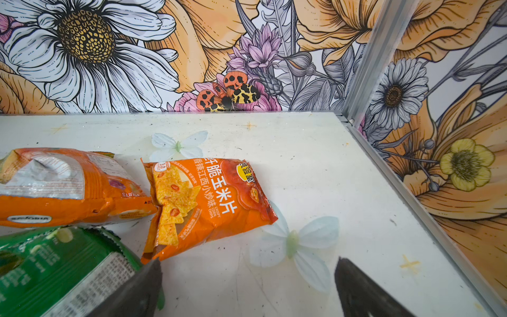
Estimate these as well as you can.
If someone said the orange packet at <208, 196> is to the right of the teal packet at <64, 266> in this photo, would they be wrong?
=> no
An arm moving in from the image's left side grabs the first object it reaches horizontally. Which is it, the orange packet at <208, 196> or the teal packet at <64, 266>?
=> the teal packet
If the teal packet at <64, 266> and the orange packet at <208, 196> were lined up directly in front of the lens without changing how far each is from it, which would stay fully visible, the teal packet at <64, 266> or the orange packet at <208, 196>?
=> the teal packet
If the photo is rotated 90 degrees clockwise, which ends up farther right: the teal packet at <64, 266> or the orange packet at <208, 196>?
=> the orange packet
